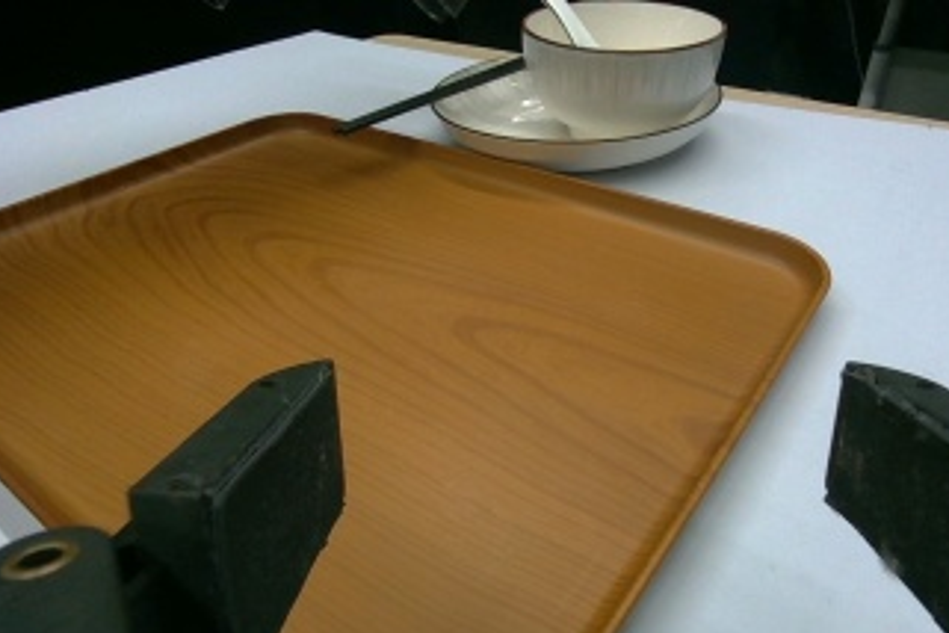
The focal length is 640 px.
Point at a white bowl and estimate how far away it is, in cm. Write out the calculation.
Location: (616, 90)
Edge pixels: (530, 70), (716, 70)
Span in the image = 716 − 530 = 186 px
Physical span ≈ 10.1 cm
Distance = focal length × physical span ÷ span in the image = 640 × 10.1 ÷ 186 = 34.8 cm
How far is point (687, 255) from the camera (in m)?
0.297
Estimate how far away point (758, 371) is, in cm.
23.5
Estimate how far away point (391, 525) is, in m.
0.188
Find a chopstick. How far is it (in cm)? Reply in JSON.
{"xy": [495, 72], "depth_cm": 41.6}
